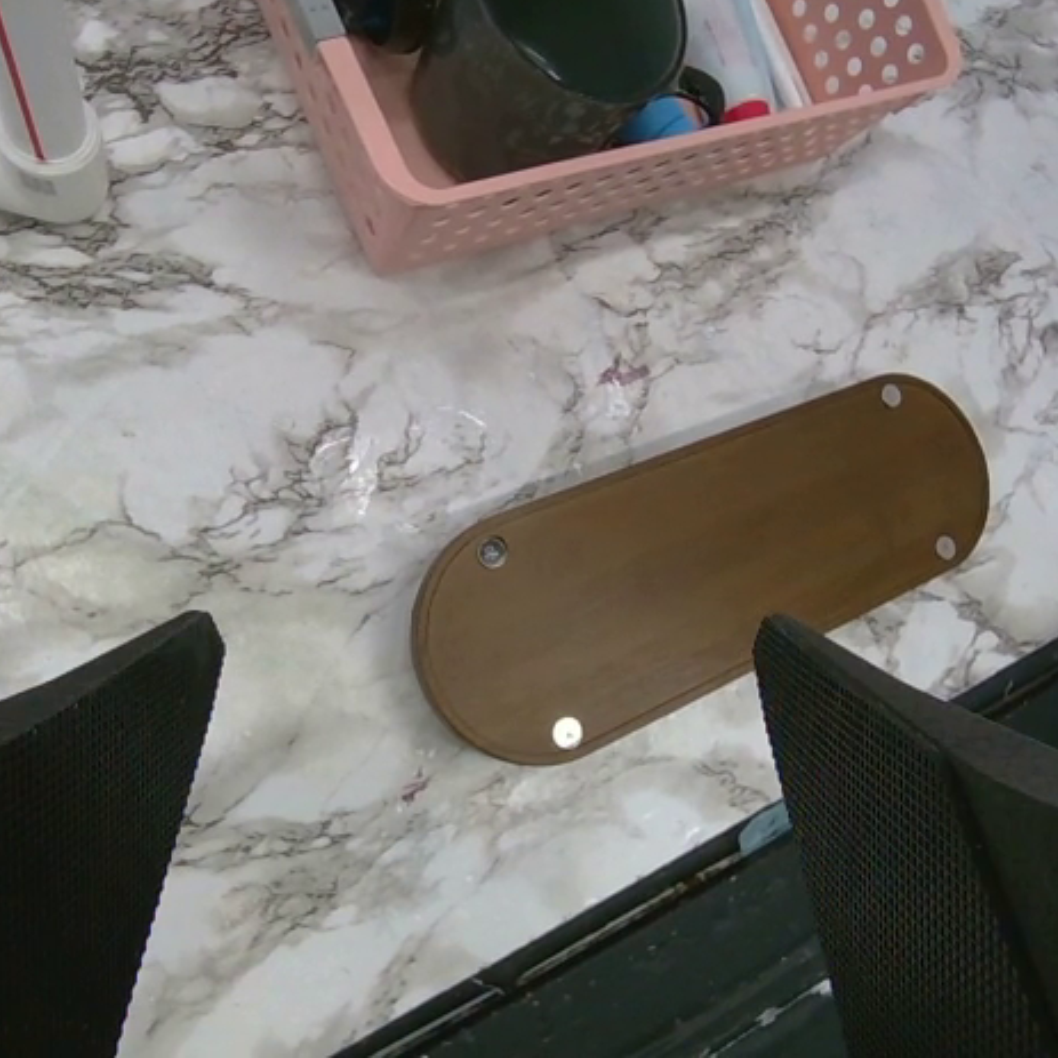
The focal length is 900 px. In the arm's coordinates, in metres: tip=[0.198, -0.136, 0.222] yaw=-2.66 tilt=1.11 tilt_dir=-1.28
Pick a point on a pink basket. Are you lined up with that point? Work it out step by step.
Pink basket: pixel (871, 51)
Going straight down, the gripper lands at: (312, 676)
Offset right in the image ≈ 0.249 m
Offset up in the image ≈ 0.306 m
Image right, in the arm's axes = (cos(yaw), sin(yaw)) = (cos(-2.66), sin(-2.66)) = (-0.886, -0.463)
Image up, in the arm's axes = (-sin(yaw), cos(yaw)) = (0.463, -0.886)
Move = offset right × image right + offset up × image up = 0.249 × (-0.886, -0.463) + 0.306 × (0.463, -0.886) = (-0.079, -0.386) m
Target = tip + move = (0.198, -0.136) + (-0.079, -0.386) = (0.119, -0.522) m
Distance to move = √((-0.079)² + (-0.386)²) = 0.394 m
Lined up (within 0.02 m)? 0.394 ≥ 0.02, so no
